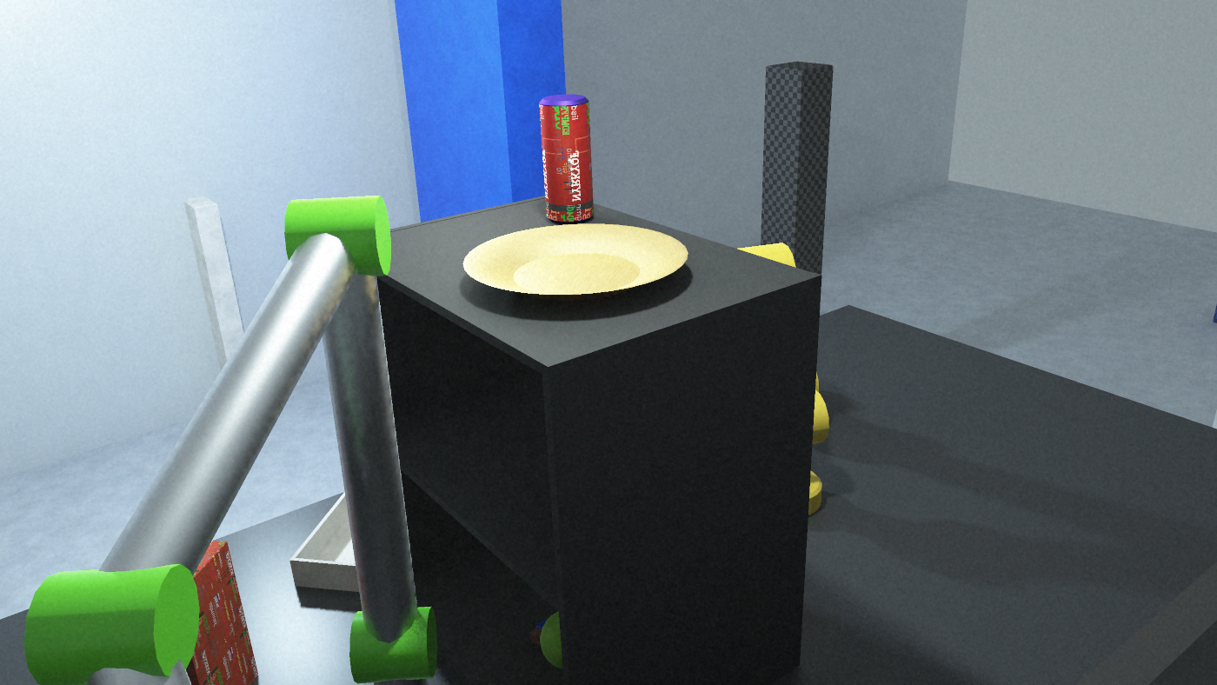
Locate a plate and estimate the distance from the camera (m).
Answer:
(575, 260), 0.916 m

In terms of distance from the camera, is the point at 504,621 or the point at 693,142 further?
the point at 693,142

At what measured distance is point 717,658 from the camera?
3.098 feet

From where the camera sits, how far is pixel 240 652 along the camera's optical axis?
1.02 meters

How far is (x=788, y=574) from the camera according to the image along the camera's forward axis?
977 mm

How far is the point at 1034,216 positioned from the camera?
4.90 m

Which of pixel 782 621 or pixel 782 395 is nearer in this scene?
pixel 782 395

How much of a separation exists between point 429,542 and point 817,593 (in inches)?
19.22

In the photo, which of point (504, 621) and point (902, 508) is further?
point (902, 508)

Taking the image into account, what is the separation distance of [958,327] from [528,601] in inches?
113.08

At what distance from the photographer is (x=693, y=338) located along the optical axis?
0.79m

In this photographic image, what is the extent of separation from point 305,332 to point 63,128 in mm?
2472

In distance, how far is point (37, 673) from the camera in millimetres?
508

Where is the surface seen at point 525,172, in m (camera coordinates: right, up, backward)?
(-0.228, 0.467, -2.599)

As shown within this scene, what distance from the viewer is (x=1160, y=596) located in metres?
1.13

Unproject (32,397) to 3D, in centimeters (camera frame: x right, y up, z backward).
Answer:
(-171.6, -16.4, -281.6)

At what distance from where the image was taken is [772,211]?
2725 mm

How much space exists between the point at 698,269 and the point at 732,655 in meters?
0.40
